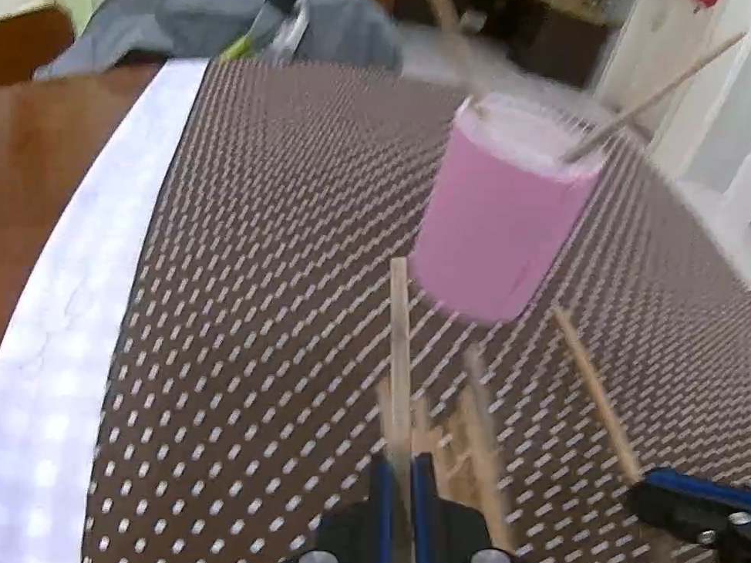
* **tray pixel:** not in this picture
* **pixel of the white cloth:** (84, 313)
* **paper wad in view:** no
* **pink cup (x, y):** (500, 213)
